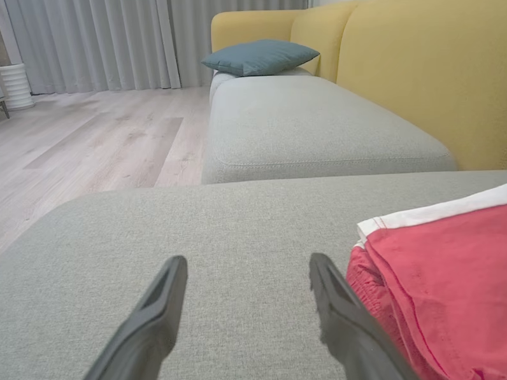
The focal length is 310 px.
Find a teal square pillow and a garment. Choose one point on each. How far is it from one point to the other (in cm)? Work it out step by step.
Teal square pillow: pixel (264, 56), depth ~ 156.3 cm
Garment: pixel (463, 275), depth ~ 19.3 cm
Gap in the image plane ~ 94.0 cm
Depth gap = 156.3 - 19.3 = 137.0 cm
Distance = sqrt(gap in the image plane**2 + depth gap**2) = sqrt(94.0**2 + 137.0**2) = 166.1 cm
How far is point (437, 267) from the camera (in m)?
0.200
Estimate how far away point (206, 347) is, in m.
0.228
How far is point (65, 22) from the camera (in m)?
3.094
